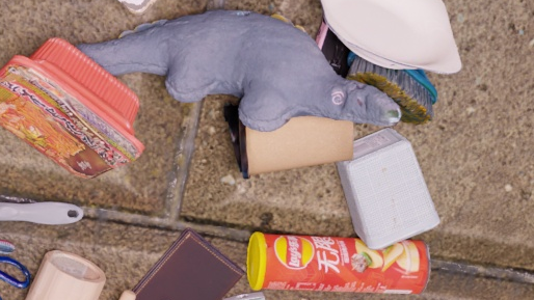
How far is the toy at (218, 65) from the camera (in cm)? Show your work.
Edge pixels: (77, 46), (398, 120)
Physical size parallel to the image plane ≈ 35.3 cm
Apparent size = √((398 - 77)² + (120 - 46)²) = 329 px
Focal length ≈ 950 px
Depth = focal length × physical size / apparent size = 950 × 35.3 / 329 = 101.9 cm
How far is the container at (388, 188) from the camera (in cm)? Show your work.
Edge pixels: (364, 136), (403, 239)
Physical size parallel to the image plane ≈ 13.1 cm
Apparent size = √((403 - 364)² + (239 - 136)²) = 110 px
Depth = focal length × physical size / apparent size = 950 × 13.1 / 110 = 113.1 cm
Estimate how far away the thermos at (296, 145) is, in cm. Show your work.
Edge pixels: (232, 145), (353, 124)
Physical size parallel to the image plane ≈ 13.8 cm
Apparent size = √((353 - 232)² + (145 - 124)²) = 123 px
Depth = focal length × physical size / apparent size = 950 × 13.8 / 123 = 106.6 cm
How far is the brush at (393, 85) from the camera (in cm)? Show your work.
Edge pixels: (348, 75), (437, 97)
Physical size parallel to the image plane ≈ 10.4 cm
Apparent size = √((437 - 348)² + (97 - 75)²) = 92 px
Depth = focal length × physical size / apparent size = 950 × 10.4 / 92 = 107.4 cm
